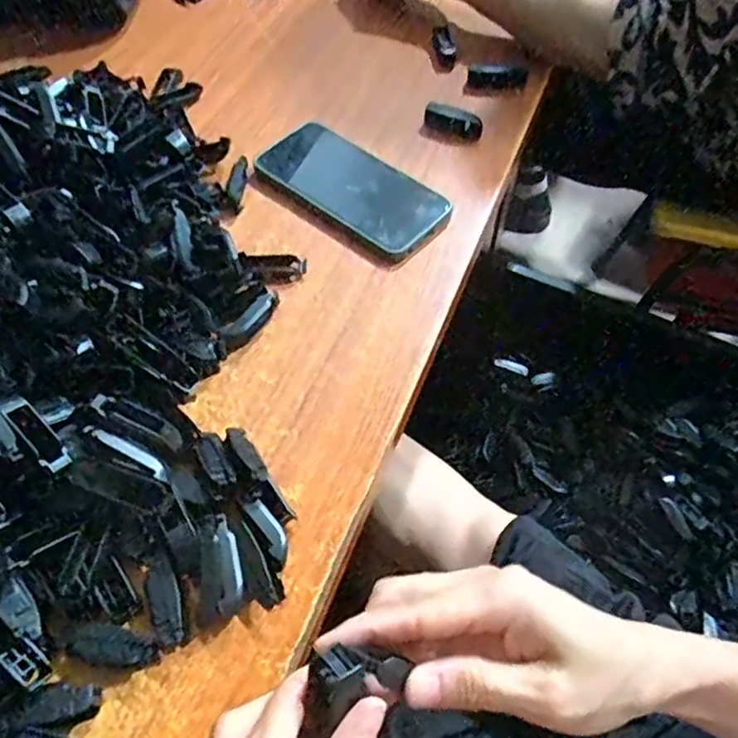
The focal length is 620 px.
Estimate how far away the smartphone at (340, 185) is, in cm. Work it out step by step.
Opposite edges: (282, 139), (431, 238)
Real size across the view ~ 14.7 cm
Size in pixels = sqrt((431 - 282)**2 + (238 - 139)**2) = 179 px
Distance = focal length * real size / size in pixels = 620 * 14.7 / 179 = 50.9 cm
